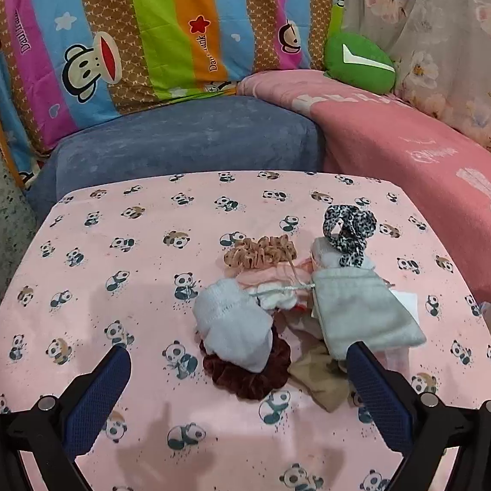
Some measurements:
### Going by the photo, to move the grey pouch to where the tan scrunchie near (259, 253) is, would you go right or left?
left

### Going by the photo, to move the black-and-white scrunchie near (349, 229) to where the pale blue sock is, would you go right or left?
left

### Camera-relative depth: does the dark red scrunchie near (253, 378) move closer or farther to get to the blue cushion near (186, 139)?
farther

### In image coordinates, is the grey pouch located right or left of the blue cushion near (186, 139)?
right

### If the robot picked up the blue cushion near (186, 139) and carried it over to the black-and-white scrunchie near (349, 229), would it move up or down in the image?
down

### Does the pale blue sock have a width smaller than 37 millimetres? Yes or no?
no

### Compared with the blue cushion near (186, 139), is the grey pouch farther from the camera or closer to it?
closer

